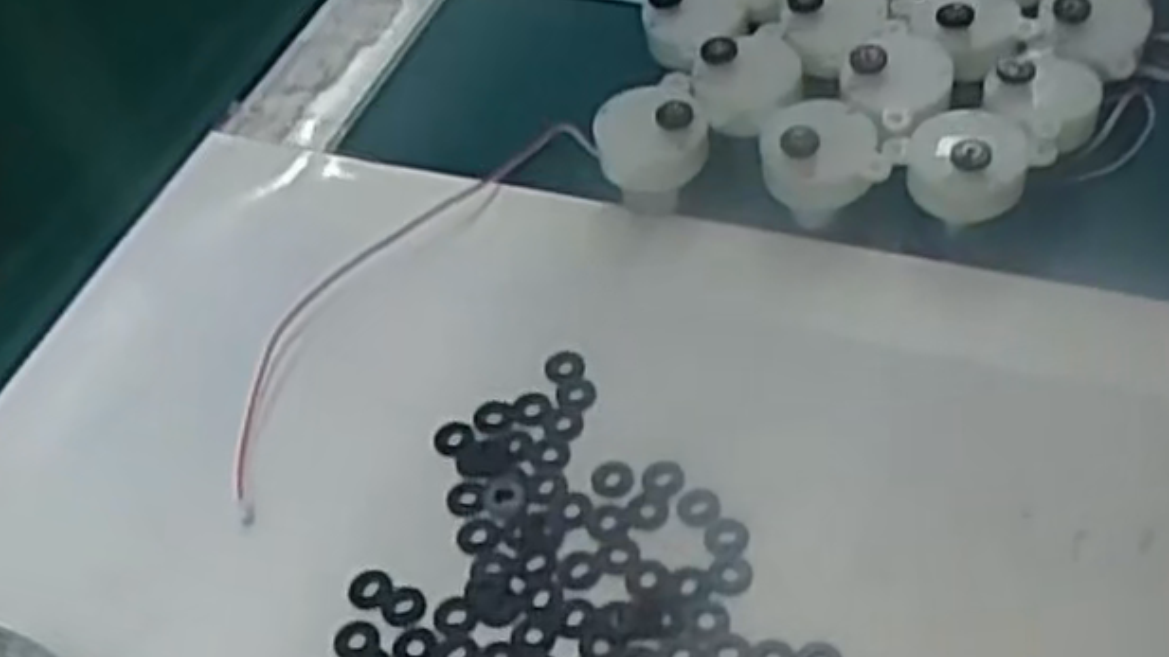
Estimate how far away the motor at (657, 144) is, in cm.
37.5
